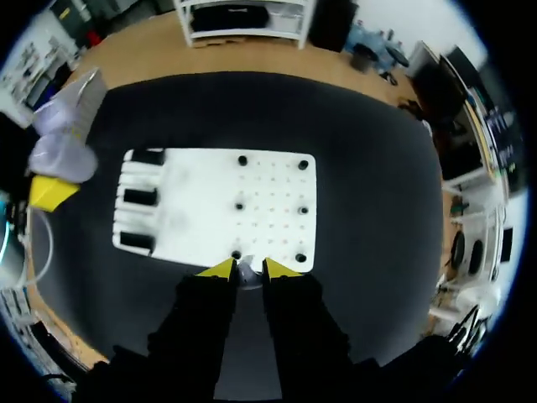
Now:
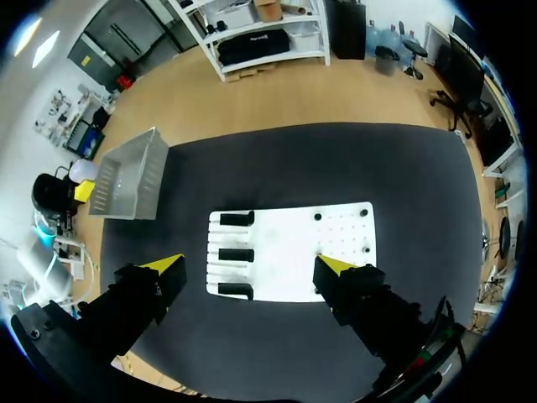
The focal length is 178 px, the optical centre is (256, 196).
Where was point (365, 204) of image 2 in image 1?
[306, 156]
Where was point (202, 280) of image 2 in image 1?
[109, 230]
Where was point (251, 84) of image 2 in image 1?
[216, 52]
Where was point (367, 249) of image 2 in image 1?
[305, 210]
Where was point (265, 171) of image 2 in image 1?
[194, 110]
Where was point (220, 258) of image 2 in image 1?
[124, 200]
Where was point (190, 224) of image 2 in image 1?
[107, 166]
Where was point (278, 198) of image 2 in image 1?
[201, 137]
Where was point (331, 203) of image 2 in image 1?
[263, 149]
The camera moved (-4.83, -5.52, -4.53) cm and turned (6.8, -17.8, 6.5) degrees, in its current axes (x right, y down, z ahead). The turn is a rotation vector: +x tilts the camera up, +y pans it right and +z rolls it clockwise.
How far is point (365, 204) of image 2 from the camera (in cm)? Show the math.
Match in image 1: (306, 156)
Lens distortion: too large to triangulate
Estimated depth ≈ 26.0 cm
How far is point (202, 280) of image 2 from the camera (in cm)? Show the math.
Match in image 1: (109, 230)
Lens distortion: too large to triangulate
Estimated depth ≈ 31.0 cm
